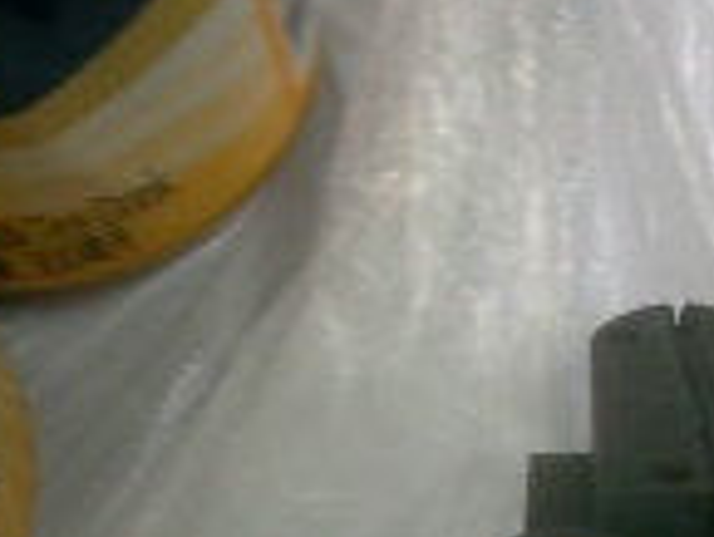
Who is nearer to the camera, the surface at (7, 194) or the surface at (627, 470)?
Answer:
surface at (627, 470)
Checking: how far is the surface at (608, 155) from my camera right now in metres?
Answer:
0.116
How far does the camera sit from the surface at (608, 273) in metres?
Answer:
0.106
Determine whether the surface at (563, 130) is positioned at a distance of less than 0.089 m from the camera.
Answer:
no
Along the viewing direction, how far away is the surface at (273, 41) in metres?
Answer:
0.120
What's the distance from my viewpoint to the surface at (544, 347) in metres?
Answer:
0.104
